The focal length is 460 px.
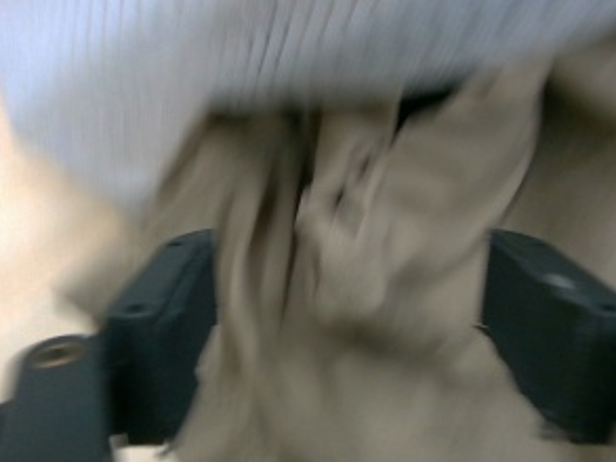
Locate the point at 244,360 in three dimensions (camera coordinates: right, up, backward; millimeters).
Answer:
(-17, -35, -124)

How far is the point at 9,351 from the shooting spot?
140 mm

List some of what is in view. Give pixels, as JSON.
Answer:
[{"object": "white mesh bag", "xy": [322, 49]}, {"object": "tan garment", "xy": [373, 292]}]

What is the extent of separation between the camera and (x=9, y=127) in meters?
0.179

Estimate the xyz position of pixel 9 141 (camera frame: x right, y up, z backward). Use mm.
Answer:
(-115, 35, -176)

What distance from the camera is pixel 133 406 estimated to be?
0.065 m

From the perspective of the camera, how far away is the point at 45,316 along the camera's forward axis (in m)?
0.147

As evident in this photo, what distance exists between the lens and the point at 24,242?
0.157 meters

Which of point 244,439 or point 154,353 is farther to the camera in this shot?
point 244,439

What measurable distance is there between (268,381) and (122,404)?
6.1 centimetres

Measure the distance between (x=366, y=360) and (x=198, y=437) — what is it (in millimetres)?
49

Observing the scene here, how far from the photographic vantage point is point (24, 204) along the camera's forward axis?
0.164m

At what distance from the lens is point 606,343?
6.1 cm

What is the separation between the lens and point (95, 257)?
0.157 m

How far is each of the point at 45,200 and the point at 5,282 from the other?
33 millimetres

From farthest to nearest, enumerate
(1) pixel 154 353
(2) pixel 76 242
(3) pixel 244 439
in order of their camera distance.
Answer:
(2) pixel 76 242, (3) pixel 244 439, (1) pixel 154 353

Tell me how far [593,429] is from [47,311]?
150mm
